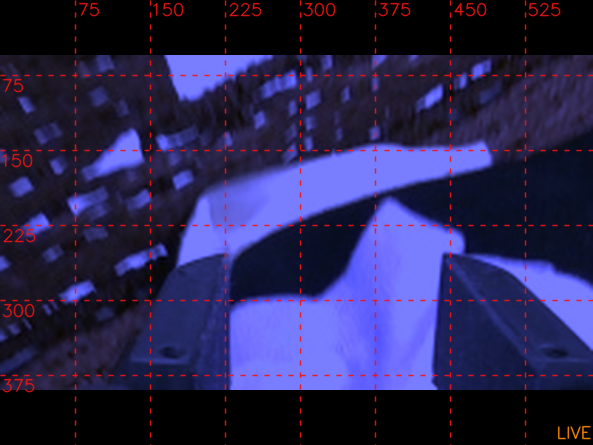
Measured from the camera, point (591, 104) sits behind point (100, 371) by 5.6 centimetres.
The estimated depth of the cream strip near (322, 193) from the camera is 19.3 centimetres.
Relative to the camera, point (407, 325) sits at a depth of 15.2 centimetres.
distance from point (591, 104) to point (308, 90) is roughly 12.1 centimetres
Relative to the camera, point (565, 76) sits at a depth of 25.1 centimetres.
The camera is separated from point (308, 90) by 19.0 centimetres.
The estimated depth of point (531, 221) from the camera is 17.9 centimetres.
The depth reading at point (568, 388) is 7.1 centimetres.
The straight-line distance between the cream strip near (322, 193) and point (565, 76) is 12.4 centimetres.
